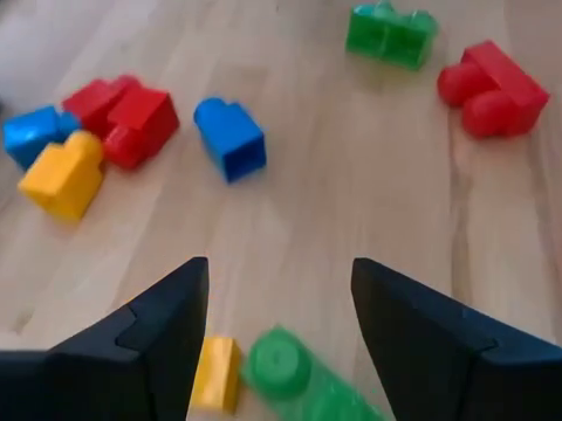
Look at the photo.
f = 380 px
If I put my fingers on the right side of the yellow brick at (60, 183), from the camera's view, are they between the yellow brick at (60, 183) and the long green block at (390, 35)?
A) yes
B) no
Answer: A
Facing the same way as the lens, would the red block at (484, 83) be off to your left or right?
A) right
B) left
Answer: A
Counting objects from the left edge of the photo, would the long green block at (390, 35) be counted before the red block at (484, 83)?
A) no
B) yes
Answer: B
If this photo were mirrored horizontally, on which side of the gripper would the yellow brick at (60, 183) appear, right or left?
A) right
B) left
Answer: A
